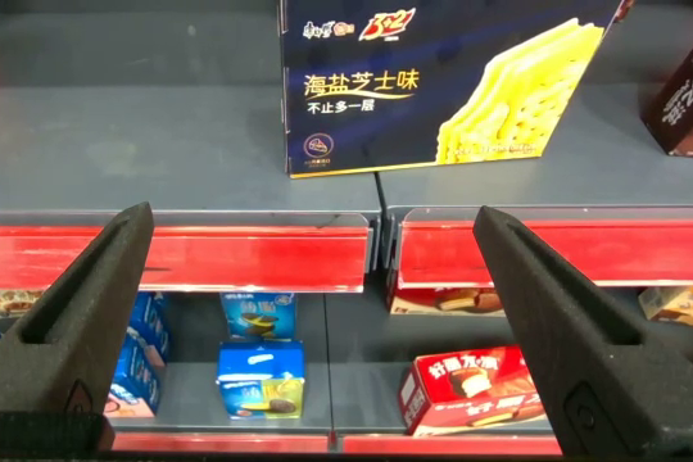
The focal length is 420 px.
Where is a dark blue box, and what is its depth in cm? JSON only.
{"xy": [442, 77], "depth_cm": 21.9}
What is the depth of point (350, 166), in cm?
25.4
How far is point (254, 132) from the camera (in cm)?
28.8
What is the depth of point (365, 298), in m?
0.655
